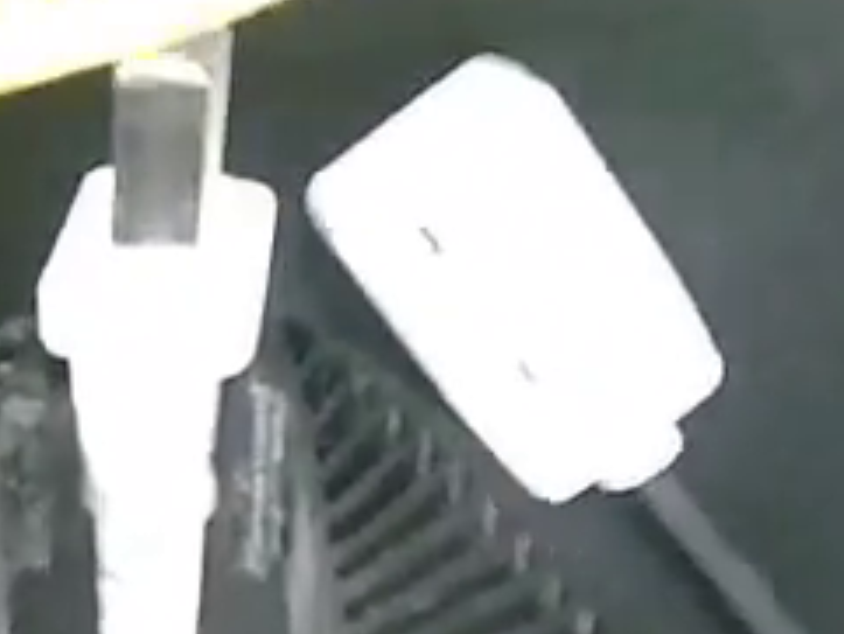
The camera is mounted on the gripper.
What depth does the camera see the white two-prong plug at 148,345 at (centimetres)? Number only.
11.8
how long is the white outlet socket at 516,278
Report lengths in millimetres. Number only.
55
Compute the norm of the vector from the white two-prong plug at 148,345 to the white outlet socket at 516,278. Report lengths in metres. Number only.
0.075
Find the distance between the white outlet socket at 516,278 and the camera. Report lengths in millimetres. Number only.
183
